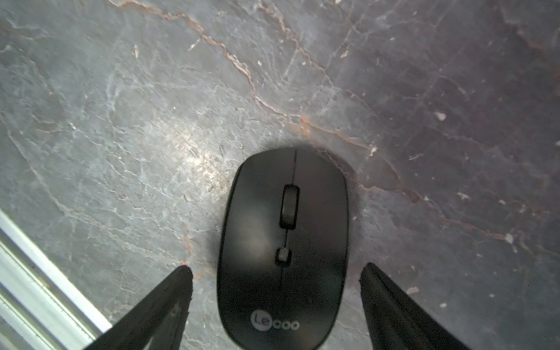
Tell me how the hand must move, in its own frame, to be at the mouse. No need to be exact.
right 0cm, up 2cm, back 0cm

